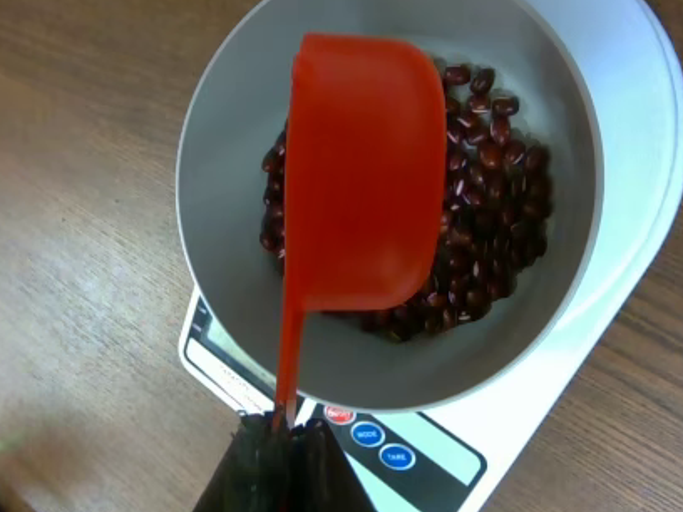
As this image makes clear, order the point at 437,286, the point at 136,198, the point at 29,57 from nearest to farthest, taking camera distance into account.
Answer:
the point at 437,286, the point at 136,198, the point at 29,57

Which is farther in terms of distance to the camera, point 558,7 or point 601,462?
point 601,462

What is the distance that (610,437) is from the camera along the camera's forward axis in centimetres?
20.4

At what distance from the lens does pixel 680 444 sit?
0.195 metres

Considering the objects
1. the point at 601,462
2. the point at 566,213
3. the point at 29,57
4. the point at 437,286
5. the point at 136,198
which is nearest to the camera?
the point at 566,213

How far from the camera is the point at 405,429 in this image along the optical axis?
8.48 inches

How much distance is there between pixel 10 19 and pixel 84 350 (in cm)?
21.8

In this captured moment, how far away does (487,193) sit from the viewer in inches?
6.59

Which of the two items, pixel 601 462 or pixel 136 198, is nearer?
pixel 601 462

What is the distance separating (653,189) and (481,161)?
0.047 m

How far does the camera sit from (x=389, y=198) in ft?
0.319

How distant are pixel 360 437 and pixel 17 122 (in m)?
0.292

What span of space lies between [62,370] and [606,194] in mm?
322

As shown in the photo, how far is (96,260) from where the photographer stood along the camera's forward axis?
1.026 feet

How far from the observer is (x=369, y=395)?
6.07 inches

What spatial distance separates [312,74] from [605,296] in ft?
0.410

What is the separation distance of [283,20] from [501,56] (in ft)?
0.207

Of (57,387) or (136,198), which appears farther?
(57,387)

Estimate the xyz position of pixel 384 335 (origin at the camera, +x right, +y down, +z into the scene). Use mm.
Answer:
(14, 27, 185)

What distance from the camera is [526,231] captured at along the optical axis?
16.4 cm

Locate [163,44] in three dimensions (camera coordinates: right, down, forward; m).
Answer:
(-0.094, -0.111, 0.276)

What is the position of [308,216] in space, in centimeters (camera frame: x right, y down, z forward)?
(-0.6, -0.7, 9.5)

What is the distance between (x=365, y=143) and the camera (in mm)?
96
